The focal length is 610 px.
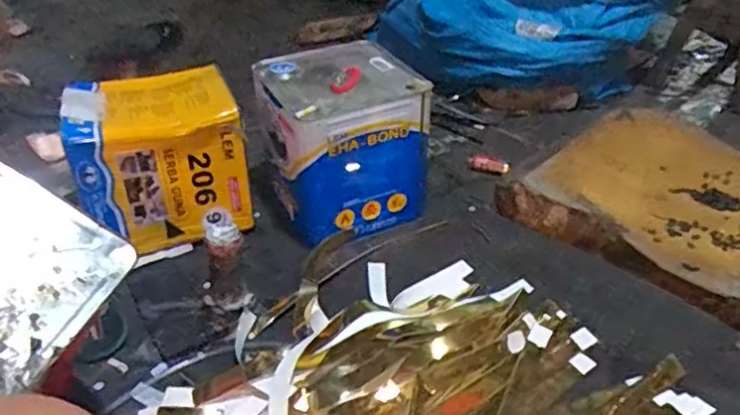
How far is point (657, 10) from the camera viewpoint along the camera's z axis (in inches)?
53.28

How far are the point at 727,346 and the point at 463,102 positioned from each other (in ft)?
2.488

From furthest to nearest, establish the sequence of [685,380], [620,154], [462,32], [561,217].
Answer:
1. [462,32]
2. [620,154]
3. [561,217]
4. [685,380]

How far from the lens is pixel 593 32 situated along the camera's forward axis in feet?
4.356

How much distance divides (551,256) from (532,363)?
22.2 cm

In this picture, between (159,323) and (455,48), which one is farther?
(455,48)

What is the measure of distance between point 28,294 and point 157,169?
443 mm

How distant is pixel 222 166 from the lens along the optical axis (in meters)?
0.962

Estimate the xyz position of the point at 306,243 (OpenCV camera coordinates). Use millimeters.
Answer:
(-103, 59, 990)

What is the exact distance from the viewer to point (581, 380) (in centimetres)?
82.5

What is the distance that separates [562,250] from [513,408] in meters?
0.316

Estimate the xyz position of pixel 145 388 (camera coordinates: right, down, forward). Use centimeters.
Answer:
(-29.8, 24.1, 80.6)

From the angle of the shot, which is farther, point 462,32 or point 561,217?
point 462,32

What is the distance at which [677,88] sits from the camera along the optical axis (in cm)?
150.8

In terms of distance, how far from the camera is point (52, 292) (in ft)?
1.727

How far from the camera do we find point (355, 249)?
3.300 ft

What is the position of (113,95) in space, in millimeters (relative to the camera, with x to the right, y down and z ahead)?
(-420, -183, 994)

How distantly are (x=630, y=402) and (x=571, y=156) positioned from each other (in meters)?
0.467

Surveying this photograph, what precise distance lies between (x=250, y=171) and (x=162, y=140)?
14.2 centimetres

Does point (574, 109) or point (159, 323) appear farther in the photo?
point (574, 109)

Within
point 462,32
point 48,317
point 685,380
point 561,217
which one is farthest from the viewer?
point 462,32

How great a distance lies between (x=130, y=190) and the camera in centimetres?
93.5

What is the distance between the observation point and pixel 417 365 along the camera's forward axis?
0.785 metres
